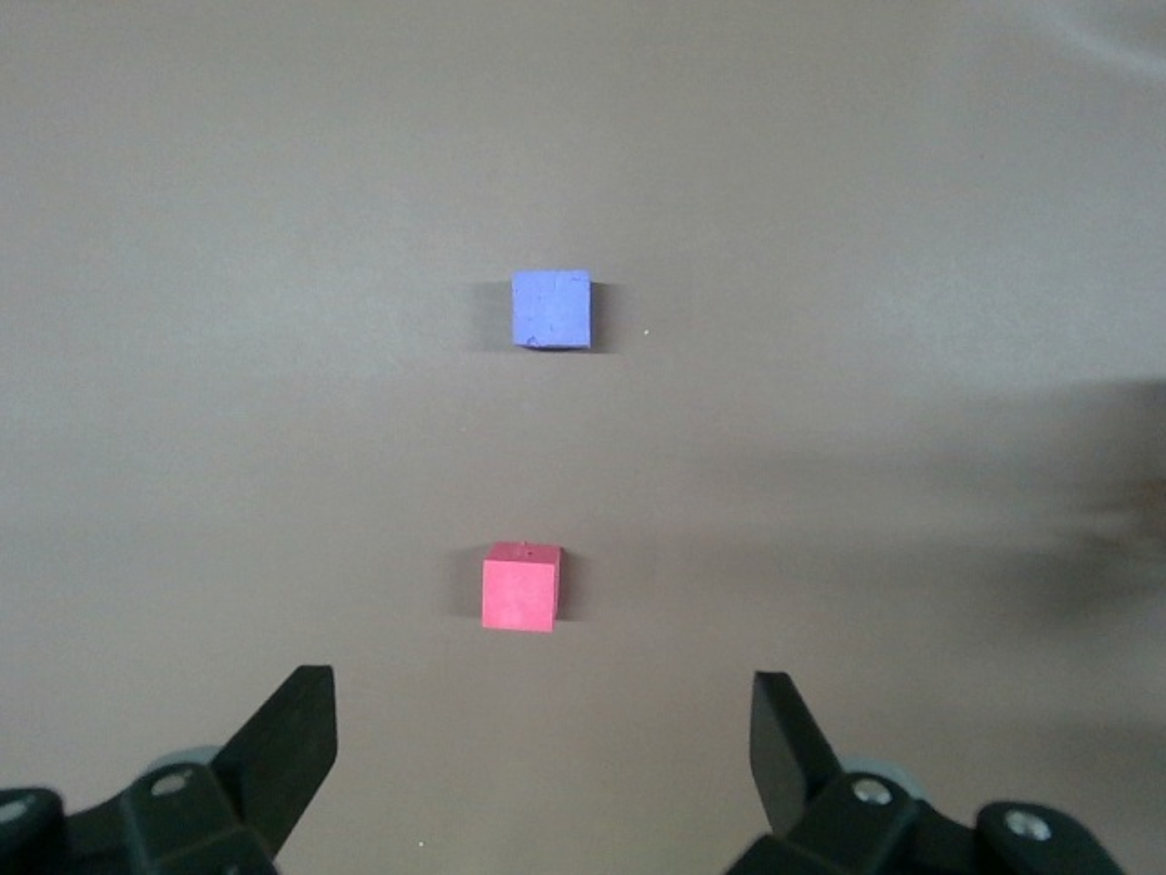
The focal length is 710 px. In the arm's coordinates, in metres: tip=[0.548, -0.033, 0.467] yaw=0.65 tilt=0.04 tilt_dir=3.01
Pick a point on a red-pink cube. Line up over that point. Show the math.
Red-pink cube: pixel (520, 573)
Where the gripper would land: (592, 481)
Error right in the picture ≈ -0.060 m
Error up in the picture ≈ -0.069 m
Picture right, in the arm's axes = (cos(yaw), sin(yaw)) = (cos(0.65), sin(0.65)) = (0.796, 0.605)
Picture up, in the arm's axes = (-sin(yaw), cos(yaw)) = (-0.605, 0.796)
Move = error right × picture right + error up × picture up = -0.060 × (0.796, 0.605) + (-0.069) × (-0.605, 0.796) = (-0.006, -0.091) m
Goal = tip + move = (0.548, -0.033) + (-0.006, -0.091) = (0.542, -0.124) m
Distance to move = √((-0.006)² + (-0.091)²) = 0.091 m
Lined up before the move (within 0.02 m)? 0.091 ≥ 0.02, so no
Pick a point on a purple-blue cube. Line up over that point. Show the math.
Purple-blue cube: pixel (552, 299)
Where the gripper would land: (592, 481)
Error right in the picture ≈ -0.026 m
Error up in the picture ≈ 0.154 m
Picture right, in the arm's axes = (cos(yaw), sin(yaw)) = (cos(0.65), sin(0.65)) = (0.796, 0.605)
Picture up, in the arm's axes = (-sin(yaw), cos(yaw)) = (-0.605, 0.796)
Move = error right × picture right + error up × picture up = -0.026 × (0.796, 0.605) + 0.154 × (-0.605, 0.796) = (-0.114, 0.107) m
Goal = tip + move = (0.548, -0.033) + (-0.114, 0.107) = (0.434, 0.074) m
Distance to move = √((-0.114)² + 0.107²) = 0.156 m
Lined up before the move (within 0.02 m)? 0.156 ≥ 0.02, so no
